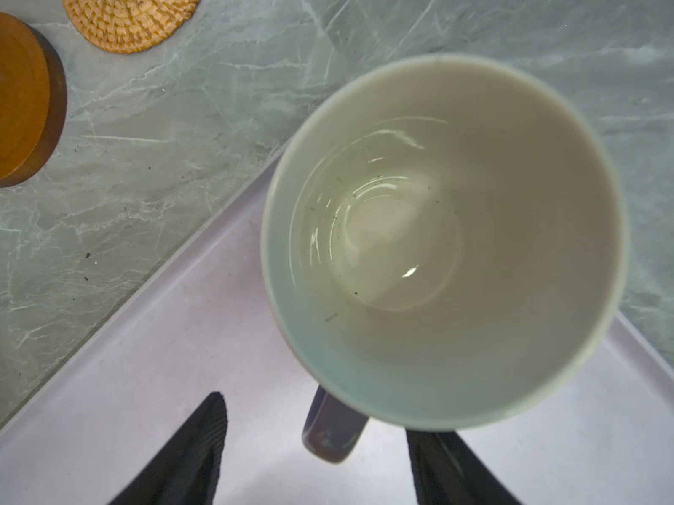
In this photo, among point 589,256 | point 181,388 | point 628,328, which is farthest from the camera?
point 181,388

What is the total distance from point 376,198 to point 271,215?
0.092 metres

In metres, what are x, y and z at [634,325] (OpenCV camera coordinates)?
(0.145, 0.033, 0.153)

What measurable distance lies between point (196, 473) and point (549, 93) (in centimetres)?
12.1

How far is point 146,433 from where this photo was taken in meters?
0.173

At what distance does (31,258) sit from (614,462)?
0.360m

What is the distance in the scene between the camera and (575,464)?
0.154m

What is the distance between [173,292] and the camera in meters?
0.169

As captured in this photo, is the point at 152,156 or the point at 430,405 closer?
the point at 430,405

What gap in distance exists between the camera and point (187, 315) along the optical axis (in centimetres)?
16.9

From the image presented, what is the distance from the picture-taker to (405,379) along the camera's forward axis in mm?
92

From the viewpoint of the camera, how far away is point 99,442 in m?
0.176

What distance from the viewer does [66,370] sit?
0.167 m

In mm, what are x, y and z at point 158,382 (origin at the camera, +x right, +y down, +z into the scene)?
(-113, 76, 172)

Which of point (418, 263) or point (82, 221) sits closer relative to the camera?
point (418, 263)

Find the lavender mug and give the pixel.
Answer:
[445, 240]

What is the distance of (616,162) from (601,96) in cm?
3.2

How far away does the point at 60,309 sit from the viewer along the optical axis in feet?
0.590
